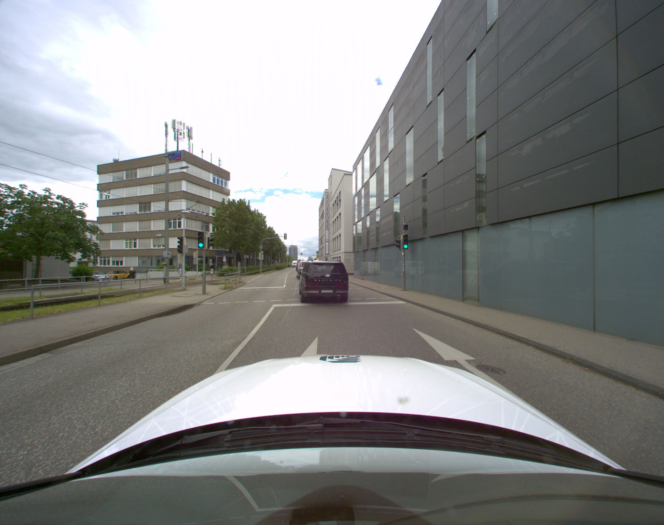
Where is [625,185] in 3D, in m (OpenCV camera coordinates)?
(5.61, -1.45, 4.83)

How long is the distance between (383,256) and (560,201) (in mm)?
13469

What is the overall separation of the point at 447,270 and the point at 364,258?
15.0 metres

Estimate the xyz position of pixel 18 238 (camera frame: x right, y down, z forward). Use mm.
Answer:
(-23978, -1695, 18726)

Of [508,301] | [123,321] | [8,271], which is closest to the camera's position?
[123,321]

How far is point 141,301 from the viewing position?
10503 millimetres

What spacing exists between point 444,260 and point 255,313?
27.2 ft

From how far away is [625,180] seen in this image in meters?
4.81

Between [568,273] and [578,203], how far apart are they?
1.64 meters

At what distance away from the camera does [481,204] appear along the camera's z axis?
8910 millimetres

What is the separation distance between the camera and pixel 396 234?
55.3ft

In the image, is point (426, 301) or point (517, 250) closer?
point (517, 250)

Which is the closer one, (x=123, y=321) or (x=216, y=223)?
(x=123, y=321)

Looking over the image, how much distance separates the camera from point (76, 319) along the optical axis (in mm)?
6880

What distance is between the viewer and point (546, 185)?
6.37 m

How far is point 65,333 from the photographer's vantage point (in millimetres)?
5498

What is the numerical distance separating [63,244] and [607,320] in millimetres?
31645

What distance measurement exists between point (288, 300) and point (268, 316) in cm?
300

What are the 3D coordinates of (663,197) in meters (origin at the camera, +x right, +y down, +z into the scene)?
(5.83, -1.12, 4.43)

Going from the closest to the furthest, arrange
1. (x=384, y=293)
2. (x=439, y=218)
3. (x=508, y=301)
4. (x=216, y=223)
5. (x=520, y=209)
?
(x=520, y=209) → (x=508, y=301) → (x=439, y=218) → (x=384, y=293) → (x=216, y=223)

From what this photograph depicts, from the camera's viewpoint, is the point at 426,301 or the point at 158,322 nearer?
the point at 158,322

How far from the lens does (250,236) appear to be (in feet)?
168

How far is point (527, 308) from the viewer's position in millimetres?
7050
